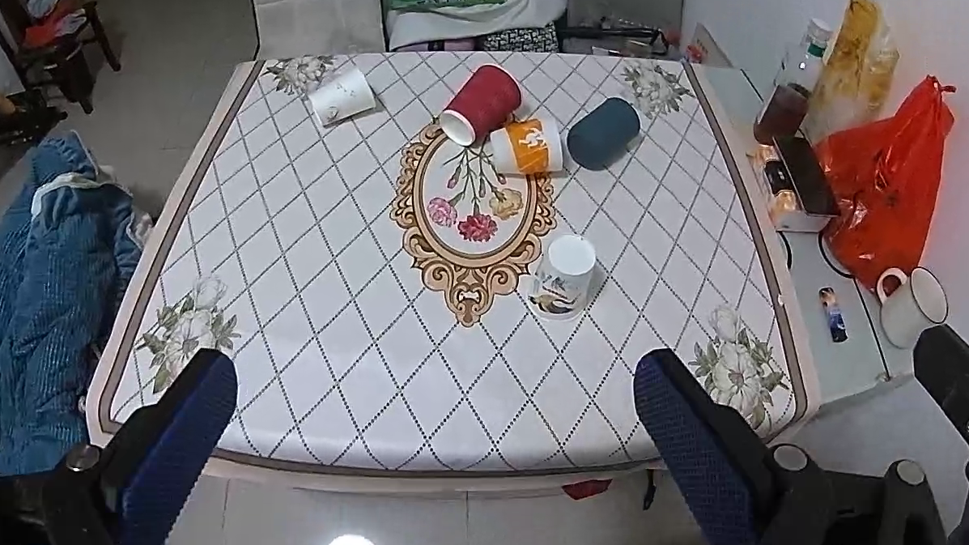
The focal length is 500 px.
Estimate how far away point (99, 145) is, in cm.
184.8
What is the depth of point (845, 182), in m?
0.579
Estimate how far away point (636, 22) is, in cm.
144.6
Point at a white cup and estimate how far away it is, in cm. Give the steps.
Location: (346, 94)
Edges: (312, 108), (369, 85)
Apparent size = sqrt((369 - 312)^2 + (108 - 85)^2) = 61 px
Actual size ≈ 9.5 cm
Depth = focal length * actual size / apparent size = 500 * 9.5 / 61 = 77.9 cm
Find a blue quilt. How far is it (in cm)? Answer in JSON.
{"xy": [22, 313], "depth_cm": 80.1}
